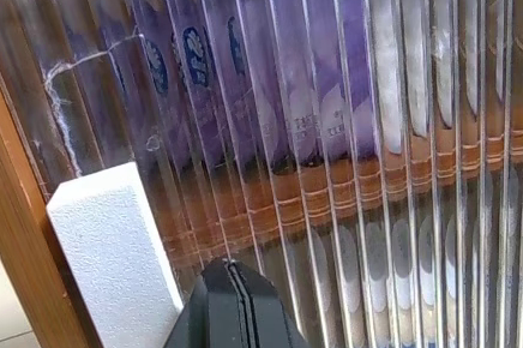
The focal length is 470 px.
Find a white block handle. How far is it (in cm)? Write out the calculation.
Location: (114, 273)
Opposite edges: (85, 305), (172, 274)
Size in pixels = √((172 − 85)² + (305 − 274)²) = 92 px
Physical size ≈ 1.9 cm
Depth = focal length × physical size / size in pixels = 470 × 1.9 / 92 = 9.7 cm
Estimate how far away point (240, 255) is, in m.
0.118
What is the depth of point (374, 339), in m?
0.135
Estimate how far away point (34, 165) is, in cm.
10.3
